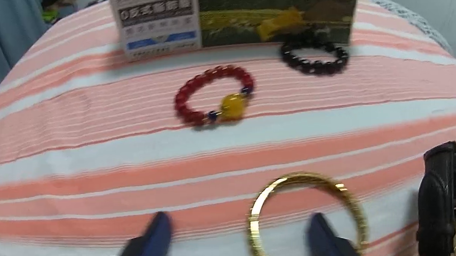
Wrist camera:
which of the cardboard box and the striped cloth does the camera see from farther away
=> The cardboard box.
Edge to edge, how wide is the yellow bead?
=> Around 17 millimeters.
